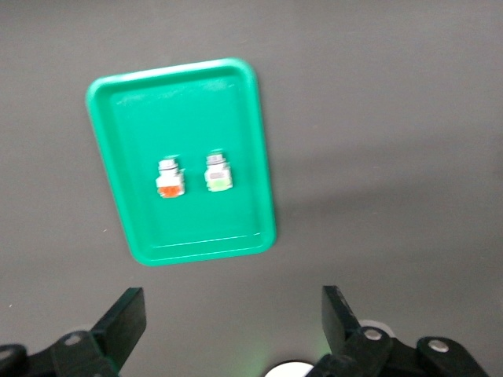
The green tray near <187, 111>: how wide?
0.269 metres.
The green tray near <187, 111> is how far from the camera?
0.502 metres.
